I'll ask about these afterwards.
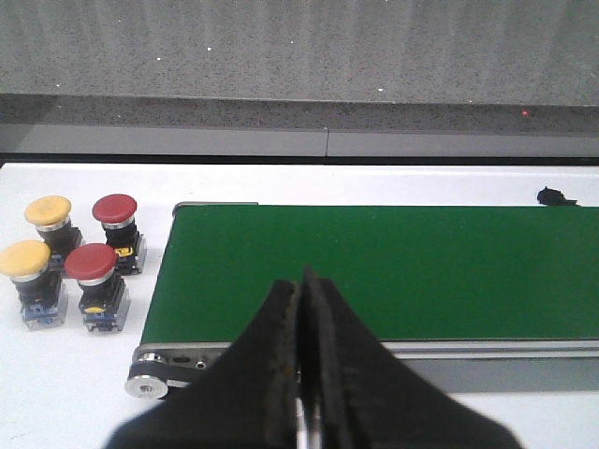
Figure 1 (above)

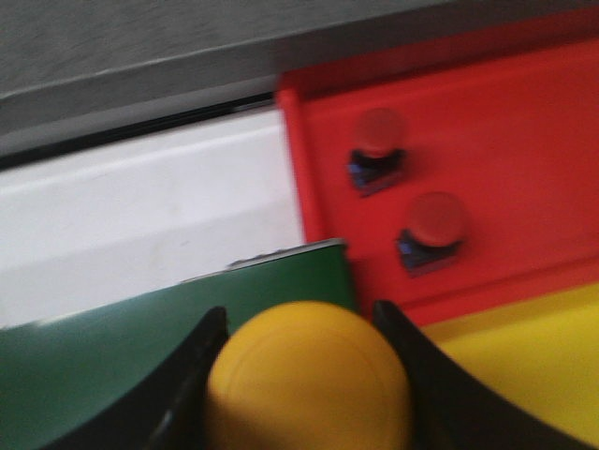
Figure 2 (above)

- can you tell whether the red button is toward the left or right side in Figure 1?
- Left
